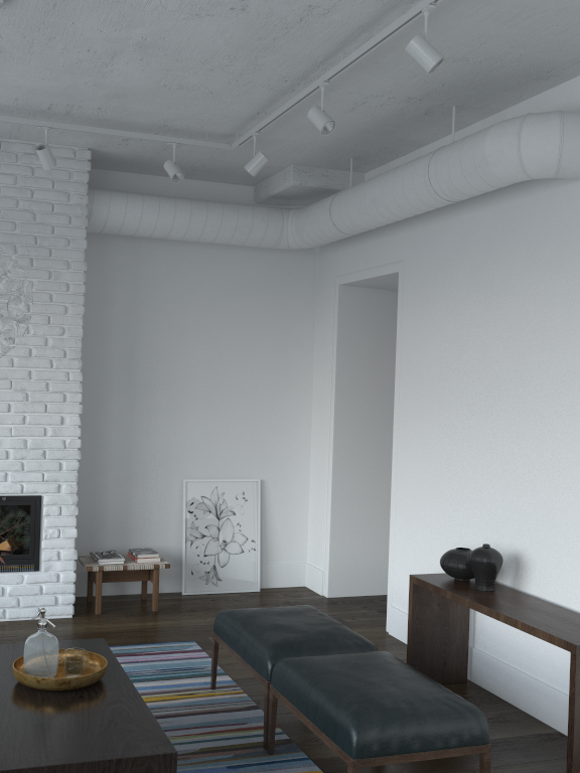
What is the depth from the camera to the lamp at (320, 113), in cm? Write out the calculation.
Edges: (319, 85), (330, 132)
Real size across the line of sight ≈ 23.7 cm
Size in the image = sqrt((330 - 319)^2 + (132 - 85)^2) = 48 px
Focal length ≈ 890 px
Distance = focal length * real size / size in the image = 890 * 23.7 / 48 = 439.4 cm
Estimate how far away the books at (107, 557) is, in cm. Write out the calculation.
Edges: (91, 558), (123, 556)
Real size across the line of sight ≈ 23.4 cm
Size in the image = sqrt((123 - 91)^2 + (558 - 556)^2) = 32 px
Distance = focal length * real size / size in the image = 890 * 23.4 / 32 = 650.8 cm
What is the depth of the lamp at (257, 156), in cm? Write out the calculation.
Edges: (257, 133), (247, 172)
Real size across the line of sight ≈ 24.0 cm
Size in the image = sqrt((257 - 247)^2 + (172 - 133)^2) = 40 px
Distance = focal length * real size / size in the image = 890 * 24.0 / 40 = 534.0 cm
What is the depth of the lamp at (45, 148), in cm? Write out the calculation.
Edges: (44, 127), (54, 168)
Real size across the line of sight ≈ 25.2 cm
Size in the image = sqrt((54 - 44)^2 + (168 - 127)^2) = 42 px
Distance = focal length * real size / size in the image = 890 * 25.2 / 42 = 534.0 cm
